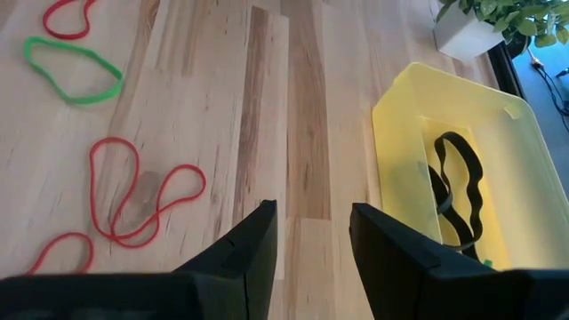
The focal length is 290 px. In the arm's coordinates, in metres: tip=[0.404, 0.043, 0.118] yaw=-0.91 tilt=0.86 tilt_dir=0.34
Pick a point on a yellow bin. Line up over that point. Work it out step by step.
Yellow bin: at (433, 103)
Spot straight below the gripper: (248, 253)
Gap right in the image ~ 0.199 m
Gap up in the image ~ 0.171 m
Image right, in the arm's axes = (cos(yaw), sin(yaw)) = (cos(-0.91), sin(-0.91)) = (0.614, -0.790)
Image up, in the arm's axes = (-sin(yaw), cos(yaw)) = (0.790, 0.614)
Move = gap right * image right + gap up * image up = 0.199 * (0.614, -0.790) + 0.171 * (0.790, 0.614) = (0.257, -0.052) m
Goal = tip + move = (0.404, 0.043) + (0.257, -0.052) = (0.661, -0.009) m
Distance to move = sqrt(0.257**2 + (-0.052)**2) = 0.262 m
Lined up already (within 0.02 m)? 0.262 >= 0.02, so no
